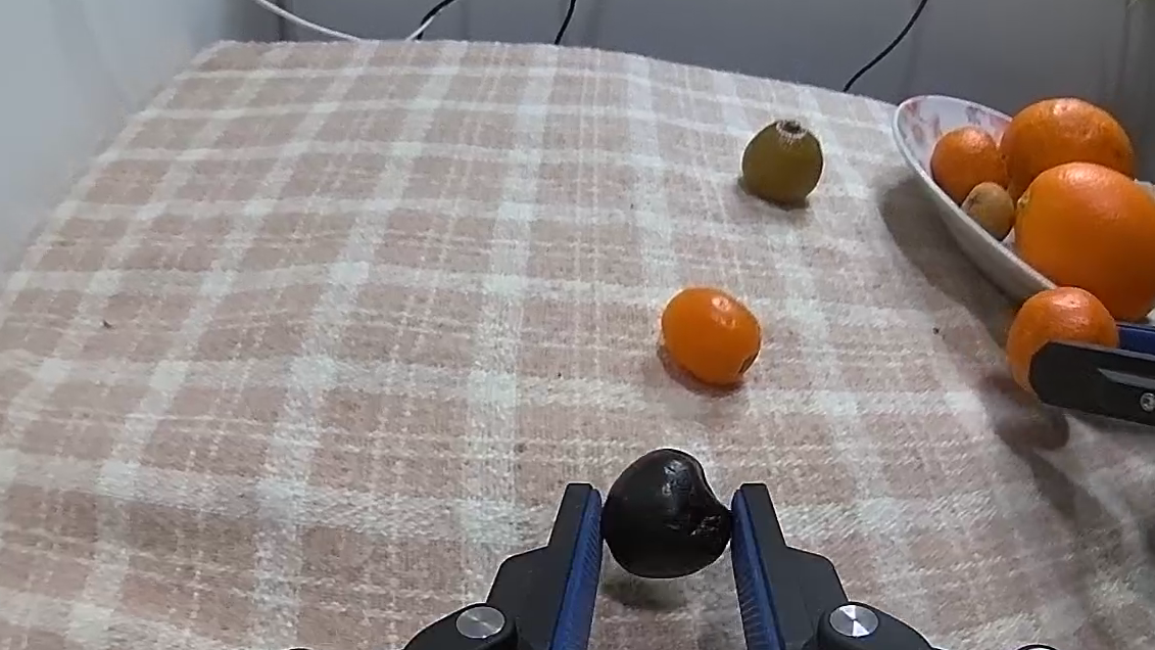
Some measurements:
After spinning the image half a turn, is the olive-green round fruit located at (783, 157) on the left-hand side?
yes
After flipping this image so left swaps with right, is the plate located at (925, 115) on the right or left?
left
